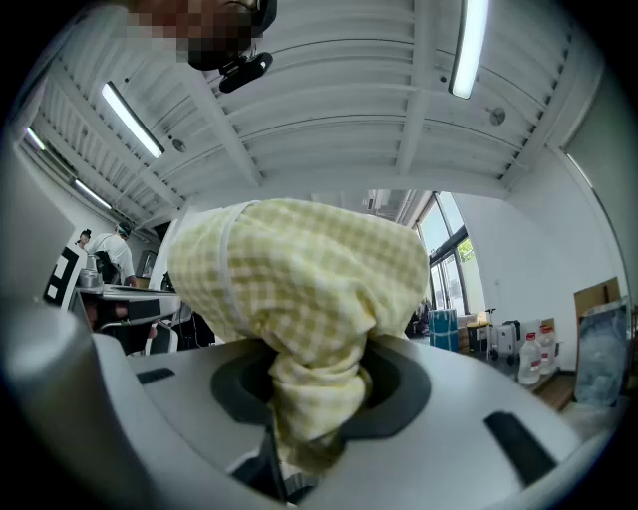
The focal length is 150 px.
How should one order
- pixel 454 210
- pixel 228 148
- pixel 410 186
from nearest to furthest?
pixel 228 148, pixel 410 186, pixel 454 210

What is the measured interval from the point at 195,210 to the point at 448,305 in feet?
23.575

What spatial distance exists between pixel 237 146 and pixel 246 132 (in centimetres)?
20.1

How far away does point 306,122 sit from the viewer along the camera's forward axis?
134.1 cm

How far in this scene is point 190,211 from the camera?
226.3 cm

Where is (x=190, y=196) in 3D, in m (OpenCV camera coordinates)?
(-2.546, -1.121, 2.329)

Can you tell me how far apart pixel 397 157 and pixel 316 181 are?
1122mm

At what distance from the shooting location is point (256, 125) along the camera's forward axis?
1346 millimetres

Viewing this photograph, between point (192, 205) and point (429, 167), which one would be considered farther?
point (192, 205)

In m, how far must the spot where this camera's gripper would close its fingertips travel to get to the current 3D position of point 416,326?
7.111

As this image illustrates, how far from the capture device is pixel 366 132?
1.421 m

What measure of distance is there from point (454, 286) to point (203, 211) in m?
6.650

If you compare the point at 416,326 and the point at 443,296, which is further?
the point at 416,326

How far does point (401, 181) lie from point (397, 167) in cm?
20.0

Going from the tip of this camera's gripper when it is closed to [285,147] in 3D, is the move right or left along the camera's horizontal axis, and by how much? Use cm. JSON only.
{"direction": "left", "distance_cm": 43.0}

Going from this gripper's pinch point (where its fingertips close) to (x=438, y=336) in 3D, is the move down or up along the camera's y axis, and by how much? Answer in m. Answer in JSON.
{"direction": "down", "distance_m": 1.657}

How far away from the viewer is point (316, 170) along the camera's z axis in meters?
1.951

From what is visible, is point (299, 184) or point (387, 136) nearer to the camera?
point (387, 136)

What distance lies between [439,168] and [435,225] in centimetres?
395.3

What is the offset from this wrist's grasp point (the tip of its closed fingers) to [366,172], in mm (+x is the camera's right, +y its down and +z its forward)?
(620, -1126, 1709)

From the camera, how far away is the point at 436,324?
2.525 metres

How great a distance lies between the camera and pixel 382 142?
150.8cm

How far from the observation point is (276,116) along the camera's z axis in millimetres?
1271

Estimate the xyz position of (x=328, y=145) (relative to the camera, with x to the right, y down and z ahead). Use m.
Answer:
(0.103, -1.328, 1.626)

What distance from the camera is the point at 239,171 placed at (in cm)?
194.7

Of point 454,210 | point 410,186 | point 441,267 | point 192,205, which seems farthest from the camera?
point 441,267

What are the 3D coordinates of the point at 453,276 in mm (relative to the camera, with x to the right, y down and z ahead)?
(4098, 709, 3735)
